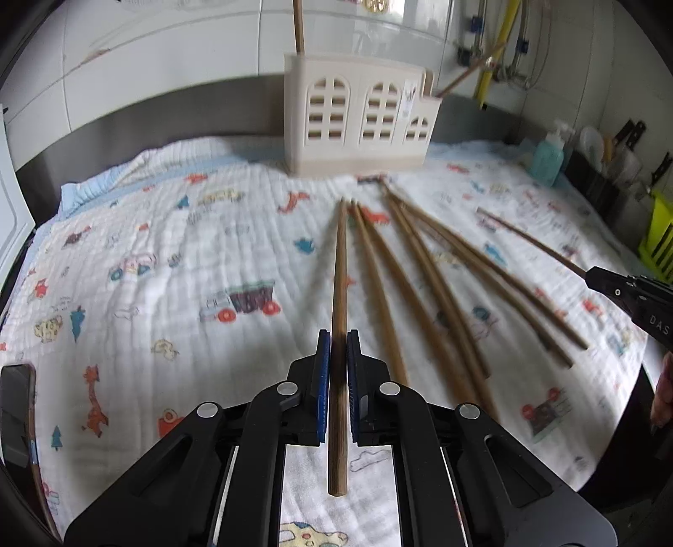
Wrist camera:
The point at column 358, row 388 — depth? Answer: 3.1 inches
Estimate how far from the lens the point at column 173, row 283 is. Answer: 6.4 inches
So how far away from us is the point at column 561, row 263 in this picture? Answer: 9.0 inches
